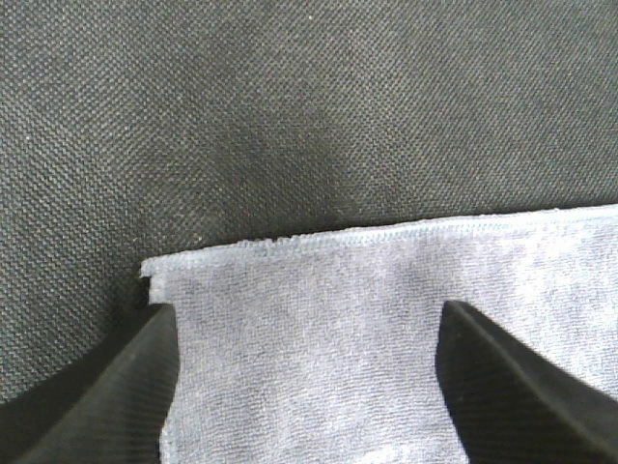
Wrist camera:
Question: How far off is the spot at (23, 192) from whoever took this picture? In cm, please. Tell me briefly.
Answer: It's 15.6 cm away.

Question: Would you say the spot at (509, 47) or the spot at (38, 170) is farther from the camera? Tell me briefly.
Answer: The spot at (509, 47) is further.

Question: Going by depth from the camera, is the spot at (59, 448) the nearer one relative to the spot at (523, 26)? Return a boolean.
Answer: true

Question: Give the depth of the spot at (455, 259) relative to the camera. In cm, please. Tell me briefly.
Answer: The spot at (455, 259) sits about 18.5 cm away.

